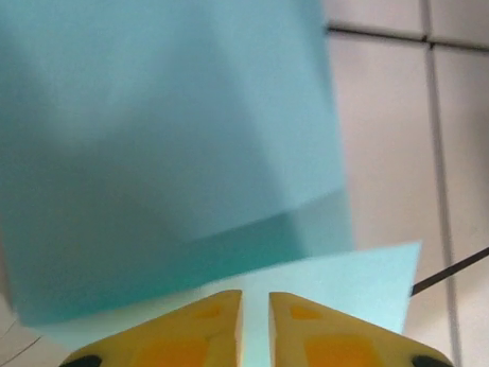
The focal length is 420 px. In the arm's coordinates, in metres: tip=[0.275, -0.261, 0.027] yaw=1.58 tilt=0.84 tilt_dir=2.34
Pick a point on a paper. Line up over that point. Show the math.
Paper: at (145, 35)
Where the gripper would land: (206, 295)
Offset right in the image ≈ -0.018 m
Offset up in the image ≈ 0.064 m
Image right, in the arm's axes = (cos(yaw), sin(yaw)) = (cos(1.58), sin(1.58)) = (-0.009, 1.000)
Image up, in the arm's axes = (-sin(yaw), cos(yaw)) = (-1.000, -0.009)
Move = offset right × image right + offset up × image up = -0.018 × (-0.009, 1.000) + 0.064 × (-1.000, -0.009) = (-0.064, -0.019) m
Target = tip + move = (0.275, -0.261) + (-0.064, -0.019) = (0.211, -0.280) m
Distance to move = √((-0.064)² + (-0.019)²) = 0.067 m
Already lined up (within 0.02 m)? 0.067 ≥ 0.02, so no
